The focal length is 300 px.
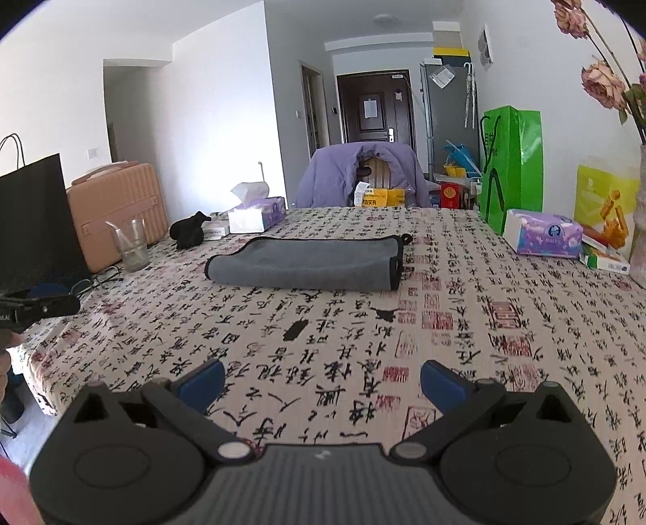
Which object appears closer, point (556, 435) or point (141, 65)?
point (556, 435)

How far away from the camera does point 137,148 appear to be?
129.42 inches

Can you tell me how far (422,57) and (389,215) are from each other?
465.7 centimetres

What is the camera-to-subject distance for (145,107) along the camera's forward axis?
292.6 centimetres

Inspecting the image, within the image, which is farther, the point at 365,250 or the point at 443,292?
the point at 365,250

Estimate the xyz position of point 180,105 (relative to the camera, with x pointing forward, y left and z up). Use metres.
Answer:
(2.812, 1.740, 2.242)

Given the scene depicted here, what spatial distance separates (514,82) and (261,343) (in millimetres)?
1872

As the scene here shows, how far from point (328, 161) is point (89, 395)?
4.265ft

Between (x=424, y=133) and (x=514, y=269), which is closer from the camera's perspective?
(x=514, y=269)

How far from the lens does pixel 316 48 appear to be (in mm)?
3324

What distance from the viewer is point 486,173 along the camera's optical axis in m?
0.597

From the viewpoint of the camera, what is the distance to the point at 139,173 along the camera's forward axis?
0.666 m

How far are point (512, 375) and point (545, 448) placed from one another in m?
0.218

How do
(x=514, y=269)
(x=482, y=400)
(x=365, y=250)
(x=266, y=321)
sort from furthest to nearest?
(x=365, y=250)
(x=514, y=269)
(x=266, y=321)
(x=482, y=400)

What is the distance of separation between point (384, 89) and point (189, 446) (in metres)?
5.292

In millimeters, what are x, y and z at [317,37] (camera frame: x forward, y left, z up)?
(3330, 96, 3837)

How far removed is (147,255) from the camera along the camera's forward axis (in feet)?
1.992

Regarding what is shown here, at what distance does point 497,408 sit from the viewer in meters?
0.071

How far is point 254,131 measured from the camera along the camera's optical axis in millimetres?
2778

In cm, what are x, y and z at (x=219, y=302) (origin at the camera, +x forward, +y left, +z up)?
(40.9, 14.9, -1.6)

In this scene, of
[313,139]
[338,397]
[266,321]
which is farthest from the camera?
[313,139]

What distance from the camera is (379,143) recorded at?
1120mm

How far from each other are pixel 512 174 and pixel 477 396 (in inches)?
23.08
